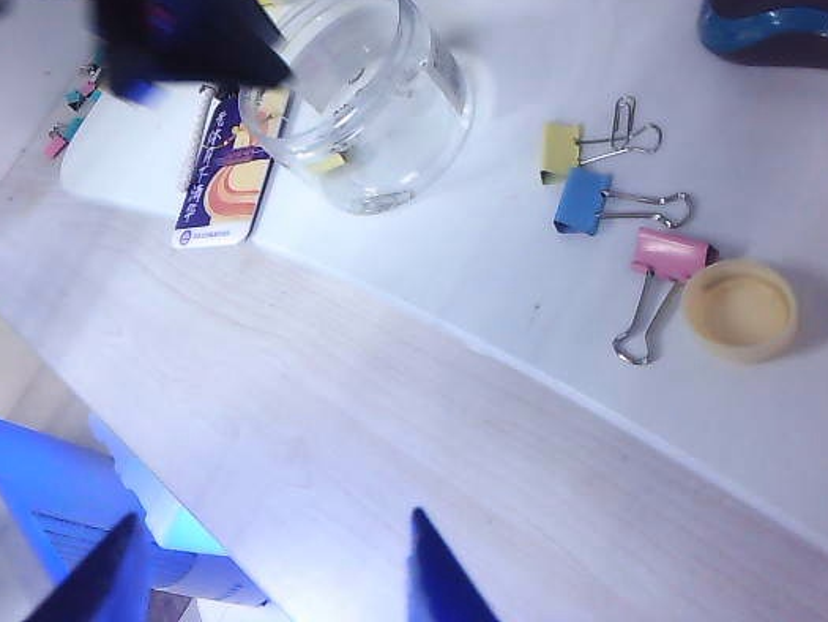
Would it be wrong to say the blue clip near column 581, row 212 is in the left half of the picture?
Answer:
yes
Pulling a blind down over this picture from the top, which disappears first: the blue clip or the mouse?
Answer:
the mouse
If the gripper moved a little to the right in this view, would it get closer to the blue clip?
Answer:
yes
Would a gripper starting at the left edge of the image have less or more risk of hitting the mouse than one at the right edge?
Answer:
less
Should the gripper head right in the camera's view if it wants to get sideways closer to the mouse?
Answer:
yes
